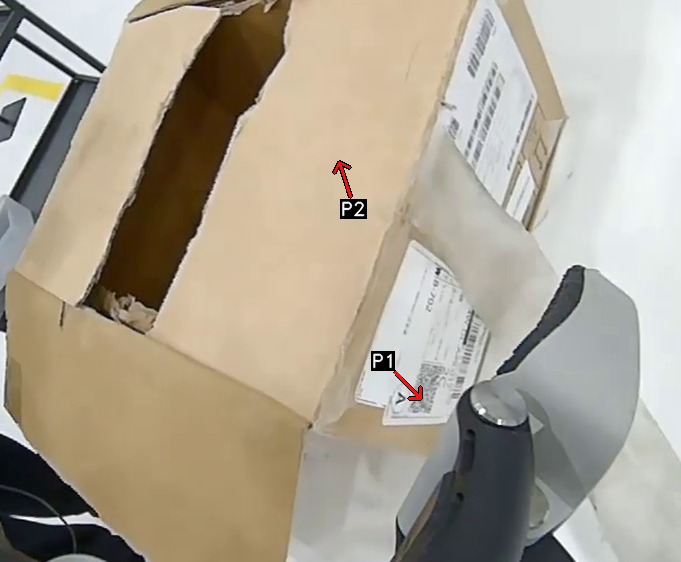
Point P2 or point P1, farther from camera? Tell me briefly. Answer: Point P1, it's more distant.
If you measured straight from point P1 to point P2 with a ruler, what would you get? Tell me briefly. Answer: Just about 131 mm.
